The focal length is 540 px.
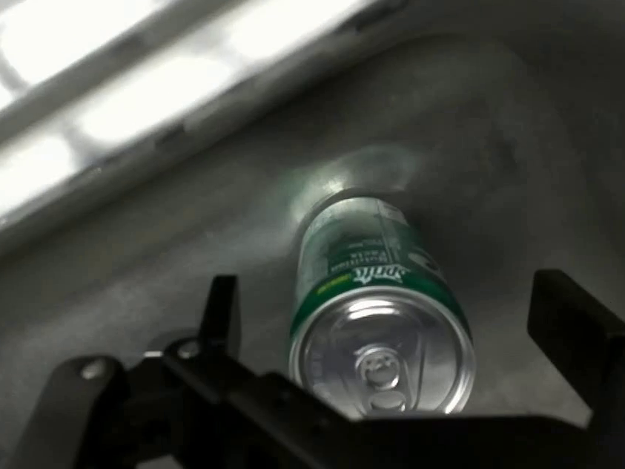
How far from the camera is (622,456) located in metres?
0.080

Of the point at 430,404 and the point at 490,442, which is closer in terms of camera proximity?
the point at 490,442

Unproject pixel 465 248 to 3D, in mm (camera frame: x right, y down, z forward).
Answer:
(67, 6, 244)

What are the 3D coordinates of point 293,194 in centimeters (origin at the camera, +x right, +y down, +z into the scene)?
(-0.9, -1.8, 23.7)

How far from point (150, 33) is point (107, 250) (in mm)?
154

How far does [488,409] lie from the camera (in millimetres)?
266

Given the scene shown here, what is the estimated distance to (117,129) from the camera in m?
0.118

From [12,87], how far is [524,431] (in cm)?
11.9

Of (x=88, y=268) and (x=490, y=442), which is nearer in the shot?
(x=490, y=442)

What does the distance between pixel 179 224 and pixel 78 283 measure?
5.6cm

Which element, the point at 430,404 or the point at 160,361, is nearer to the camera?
the point at 160,361

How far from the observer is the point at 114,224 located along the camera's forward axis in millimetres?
239

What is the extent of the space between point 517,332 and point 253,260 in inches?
4.94

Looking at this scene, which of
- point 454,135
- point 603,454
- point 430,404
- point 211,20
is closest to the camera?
point 603,454

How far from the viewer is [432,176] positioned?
235 mm

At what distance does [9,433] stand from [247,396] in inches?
9.21

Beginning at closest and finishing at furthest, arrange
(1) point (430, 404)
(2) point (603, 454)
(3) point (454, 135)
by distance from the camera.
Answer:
(2) point (603, 454) → (1) point (430, 404) → (3) point (454, 135)

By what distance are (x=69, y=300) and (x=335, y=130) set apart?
14.5 cm

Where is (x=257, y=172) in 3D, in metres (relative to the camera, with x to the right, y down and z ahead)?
(-0.024, -0.027, 0.234)

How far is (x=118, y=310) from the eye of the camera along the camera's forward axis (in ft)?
0.822

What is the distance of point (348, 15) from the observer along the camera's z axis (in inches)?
4.35

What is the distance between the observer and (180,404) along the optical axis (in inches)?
4.42

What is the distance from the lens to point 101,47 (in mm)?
109
